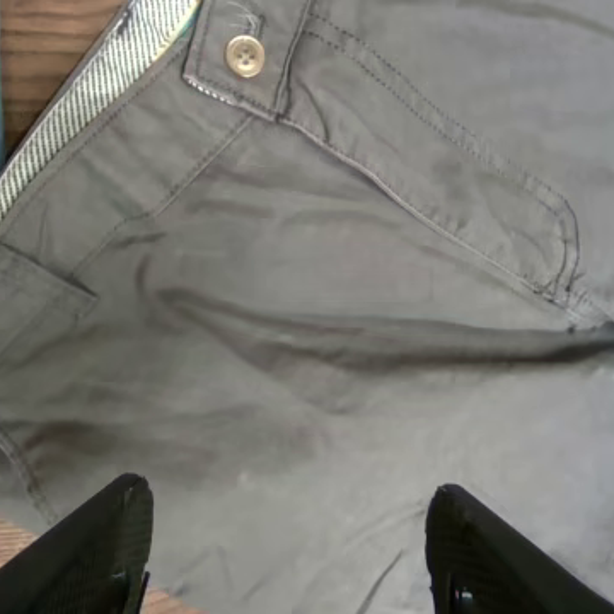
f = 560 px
**Question:** Considering only the image, should the grey cloth near (391, 270) be slid left or right to align with the gripper?
**Answer:** left

**Question:** After a forward step of 0.4 m, would the gripper's fingertips sit beyond the grey cloth near (391, 270)? Yes or no?
**Answer:** yes

